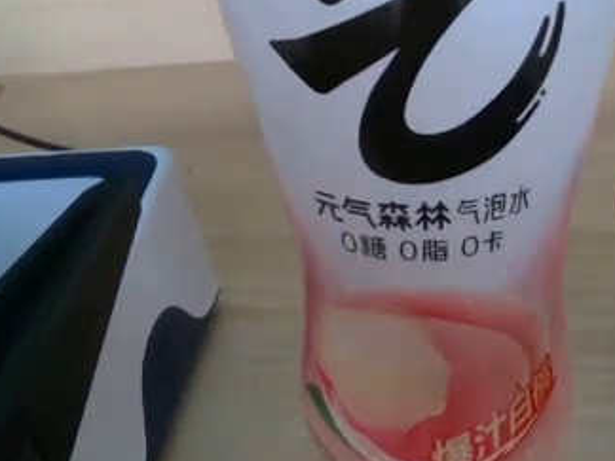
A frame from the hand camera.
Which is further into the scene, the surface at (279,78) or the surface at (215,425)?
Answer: surface at (215,425)
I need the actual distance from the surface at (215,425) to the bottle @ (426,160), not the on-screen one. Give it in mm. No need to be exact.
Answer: 150
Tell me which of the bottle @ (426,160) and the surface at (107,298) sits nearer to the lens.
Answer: bottle @ (426,160)
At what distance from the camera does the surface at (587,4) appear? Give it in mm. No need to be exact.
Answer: 76
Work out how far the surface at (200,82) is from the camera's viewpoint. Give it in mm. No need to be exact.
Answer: 456
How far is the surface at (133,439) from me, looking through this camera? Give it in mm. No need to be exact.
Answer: 172
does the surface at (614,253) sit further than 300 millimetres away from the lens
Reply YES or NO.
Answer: NO
